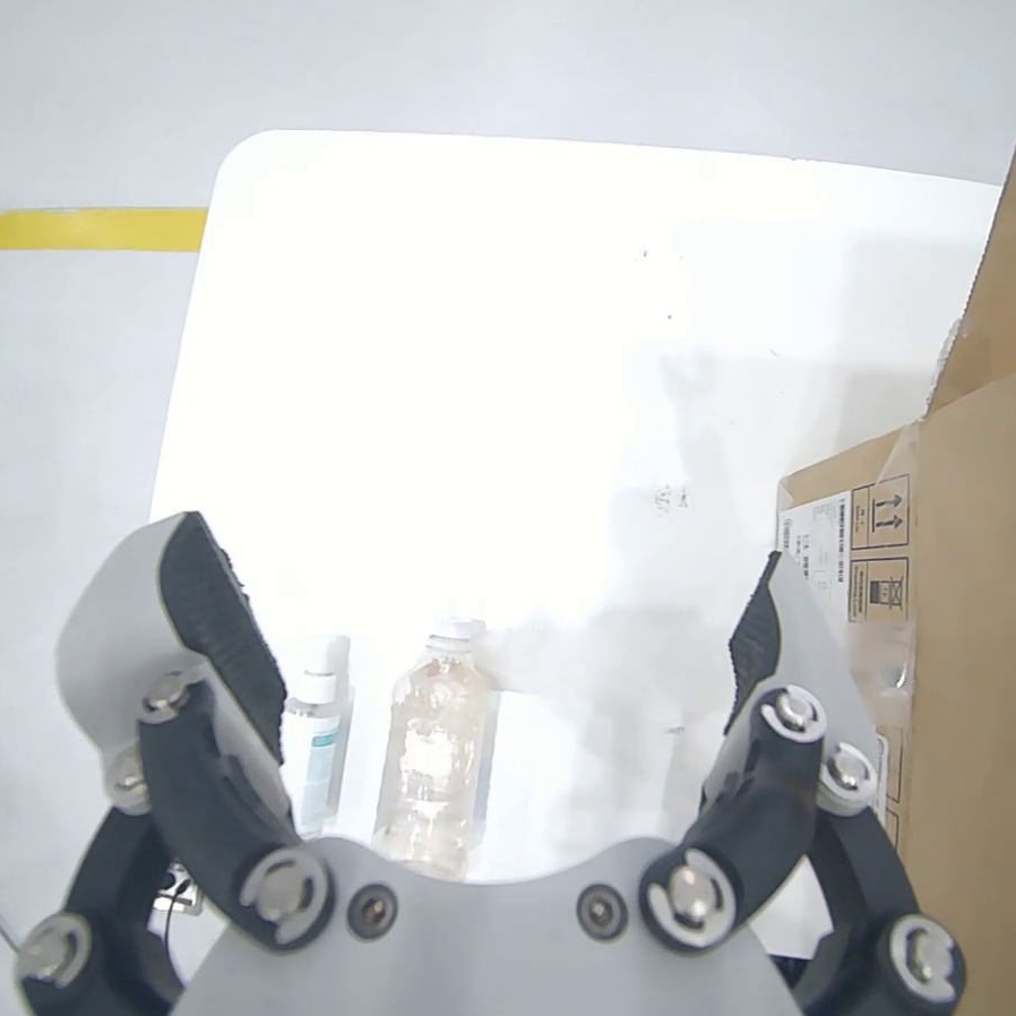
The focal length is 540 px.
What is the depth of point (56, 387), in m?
1.134
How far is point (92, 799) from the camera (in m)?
1.056
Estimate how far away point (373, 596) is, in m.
0.415
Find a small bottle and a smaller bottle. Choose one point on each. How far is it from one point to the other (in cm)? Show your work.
Small bottle: at (440, 700), depth ~ 37.3 cm
Smaller bottle: at (310, 713), depth ~ 38.4 cm
Gap across the image ~ 9.6 cm
Depth gap = 38.4 - 37.3 = 1.1 cm
Straight-line distance = sqrt(gap across the image**2 + depth gap**2) = sqrt(9.6**2 + 1.1**2) = 9.7 cm
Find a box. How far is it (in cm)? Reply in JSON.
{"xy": [1014, 564], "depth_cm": 17.1}
